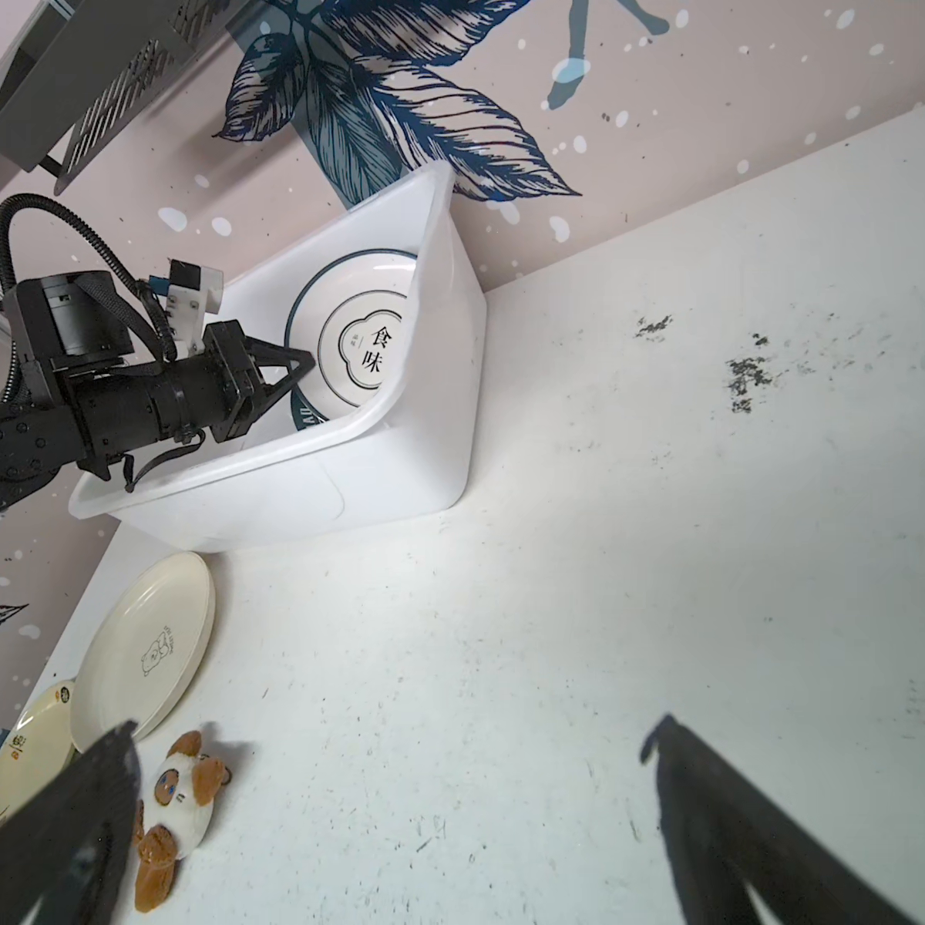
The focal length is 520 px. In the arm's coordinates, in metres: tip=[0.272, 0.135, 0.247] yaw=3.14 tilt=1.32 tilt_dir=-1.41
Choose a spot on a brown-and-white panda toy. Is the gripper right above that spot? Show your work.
Brown-and-white panda toy: at (193, 775)
Spot straight below the gripper: (681, 908)
Offset right in the image ≈ -0.307 m
Offset up in the image ≈ 0.093 m
Image right, in the arm's axes = (cos(yaw), sin(yaw)) = (cos(3.14), sin(3.14)) = (-1.000, 0.002)
Image up, in the arm's axes = (-sin(yaw), cos(yaw)) = (-0.002, -1.000)
Move = offset right × image right + offset up × image up = -0.307 × (-1.000, 0.002) + 0.093 × (-0.002, -1.000) = (0.307, -0.094) m
New position = tip + move = (0.272, 0.135) + (0.307, -0.094) = (0.579, 0.041) m
Length of the move = √(0.307² + (-0.094)²) = 0.321 m
Lined up (within 0.02 m)? 0.321 ≥ 0.02, so no
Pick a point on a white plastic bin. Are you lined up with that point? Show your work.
White plastic bin: at (285, 483)
Spot straight below the gripper: (681, 908)
Offset right in the image ≈ -0.184 m
Offset up in the image ≈ 0.255 m
Image right, in the arm's axes = (cos(yaw), sin(yaw)) = (cos(3.14), sin(3.14)) = (-1.000, 0.002)
Image up, in the arm's axes = (-sin(yaw), cos(yaw)) = (-0.002, -1.000)
Move = offset right × image right + offset up × image up = -0.184 × (-1.000, 0.002) + 0.255 × (-0.002, -1.000) = (0.183, -0.255) m
New position = tip + move = (0.272, 0.135) + (0.183, -0.255) = (0.455, -0.120) m
Length of the move = √(0.183² + (-0.255)²) = 0.314 m
Lined up (within 0.02 m)? 0.314 ≥ 0.02, so no
